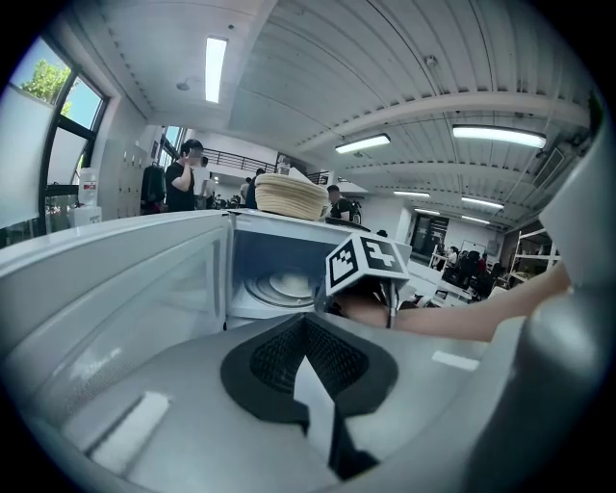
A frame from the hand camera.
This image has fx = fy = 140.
**How far into the scene is the turntable located at (279, 287), counting from the camera in m? Reply in plain English.**
The camera is 0.40 m from the turntable located at (279, 287).

**In the actual world, the spot at (372, 152) is how far from the turntable located at (279, 287) in m? Reply in plain English.**
About 3.73 m.

**Depth of the spot at (289, 206) from the viewer in m? Reply in plain English.**
Maybe 0.35 m.

**depth from camera for the spot at (372, 152)
Report lengths in m. Reply in plain English.**
About 2.88 m.

**What depth does the camera see the spot at (254, 137) at in m? Reply in plain English.**
Roughly 2.86 m from the viewpoint.

**the depth at the spot at (383, 313) in m? Reply in plain English.**
That's 0.15 m.

**If I'm looking through this camera, how far away is the spot at (410, 153) in m? Reply in plain English.**
The spot at (410, 153) sits about 2.41 m away.

**For this image, determine the depth of the spot at (375, 130). Report lengths in m. Reply in plain English.**
It's about 2.04 m away.

